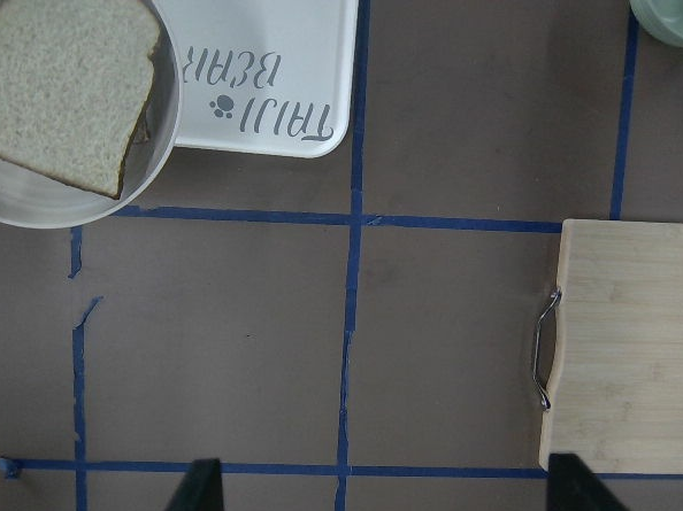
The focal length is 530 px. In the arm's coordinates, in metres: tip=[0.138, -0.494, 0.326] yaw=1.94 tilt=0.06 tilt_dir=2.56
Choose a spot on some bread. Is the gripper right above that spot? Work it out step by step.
Bread: pixel (61, 68)
Going straight down, the gripper lands at: (338, 311)
Offset right in the picture ≈ -0.180 m
Offset up in the picture ≈ 0.181 m
Picture right, in the arm's axes = (cos(yaw), sin(yaw)) = (cos(1.94), sin(1.94)) = (-0.361, 0.933)
Picture up, in the arm's axes = (-sin(yaw), cos(yaw)) = (-0.933, -0.361)
Move = offset right × picture right + offset up × picture up = -0.180 × (-0.361, 0.933) + 0.181 × (-0.933, -0.361) = (-0.104, -0.233) m
New position = tip + move = (0.138, -0.494) + (-0.104, -0.233) = (0.034, -0.727) m
Length of the move = √((-0.104)² + (-0.233)²) = 0.255 m
Lined up (within 0.02 m)? 0.255 ≥ 0.02, so no
